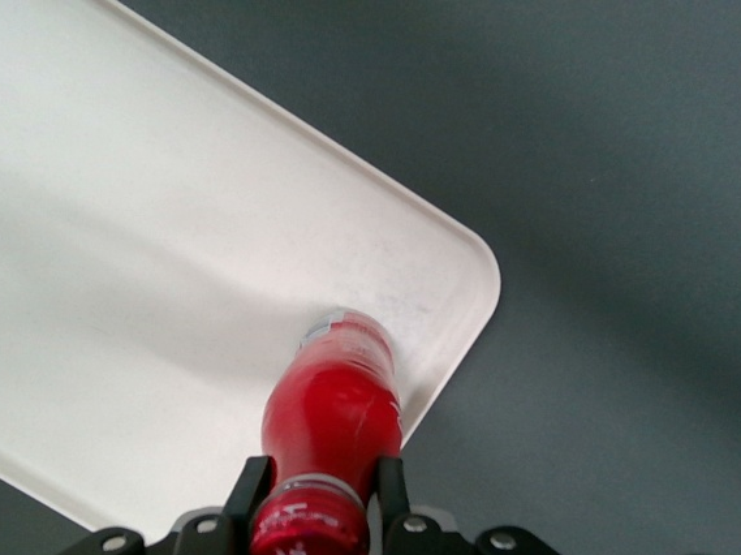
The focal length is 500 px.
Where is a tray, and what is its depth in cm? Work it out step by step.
Location: (143, 231)
Edge pixels: (3, 479), (253, 91)
Span in the image = sqrt((253 - 3)**2 + (479 - 91)**2) = 462 px
Actual span ~ 27.1 cm
Distance = focal length * actual span / span in the image = 500 * 27.1 / 462 = 29.3 cm
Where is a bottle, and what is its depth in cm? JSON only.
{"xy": [332, 413], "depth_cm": 15.6}
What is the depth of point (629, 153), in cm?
28.0
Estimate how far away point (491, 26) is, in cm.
27.1
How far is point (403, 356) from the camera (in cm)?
29.2
